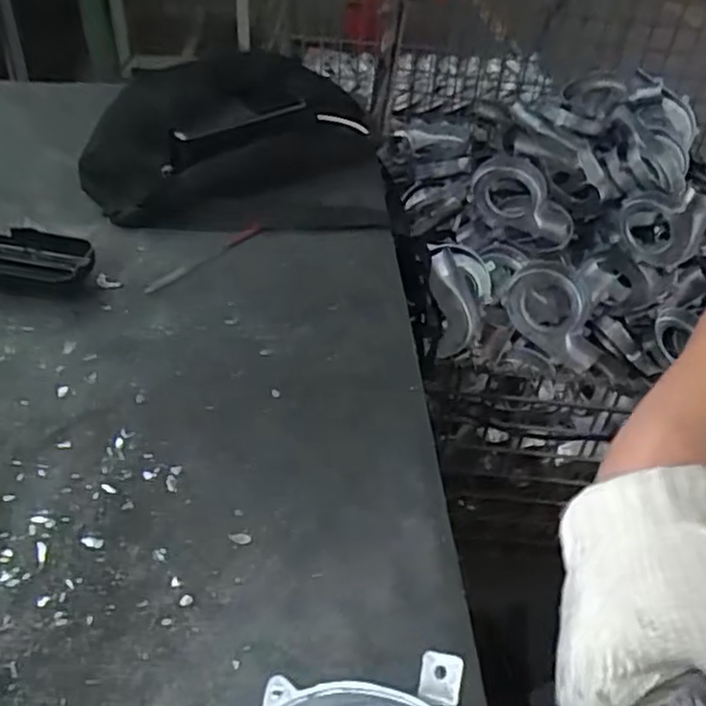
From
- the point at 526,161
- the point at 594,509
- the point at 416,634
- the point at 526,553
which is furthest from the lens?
the point at 526,161

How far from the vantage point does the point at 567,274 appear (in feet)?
3.93

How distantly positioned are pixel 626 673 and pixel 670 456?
0.09 m

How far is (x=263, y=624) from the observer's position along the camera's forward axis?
1.060 feet

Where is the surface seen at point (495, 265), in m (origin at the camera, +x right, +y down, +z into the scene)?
(0.244, -0.149, 1.195)

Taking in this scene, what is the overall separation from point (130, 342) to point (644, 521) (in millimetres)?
332

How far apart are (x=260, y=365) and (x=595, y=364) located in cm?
86.9

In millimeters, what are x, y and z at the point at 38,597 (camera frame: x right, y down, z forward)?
(-146, 113, 324)

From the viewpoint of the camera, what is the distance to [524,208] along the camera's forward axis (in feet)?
4.22

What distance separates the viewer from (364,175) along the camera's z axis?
644 millimetres

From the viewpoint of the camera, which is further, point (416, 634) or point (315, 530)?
point (315, 530)

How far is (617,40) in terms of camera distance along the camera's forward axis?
4.962 feet

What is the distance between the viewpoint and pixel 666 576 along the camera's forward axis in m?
0.23

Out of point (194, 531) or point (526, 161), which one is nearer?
point (194, 531)

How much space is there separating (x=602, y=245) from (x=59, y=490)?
1172 millimetres

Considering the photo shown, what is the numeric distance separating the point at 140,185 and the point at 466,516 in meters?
0.70

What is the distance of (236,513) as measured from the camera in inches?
14.43

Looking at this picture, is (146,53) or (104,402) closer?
(104,402)

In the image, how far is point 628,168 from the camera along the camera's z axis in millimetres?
1337

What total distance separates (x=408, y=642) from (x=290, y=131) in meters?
0.45

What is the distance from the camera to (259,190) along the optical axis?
22.87 inches

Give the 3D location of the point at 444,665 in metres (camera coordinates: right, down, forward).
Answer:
(0.031, 0.105, 0.234)

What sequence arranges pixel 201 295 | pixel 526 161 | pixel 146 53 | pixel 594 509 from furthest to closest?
pixel 146 53
pixel 526 161
pixel 201 295
pixel 594 509
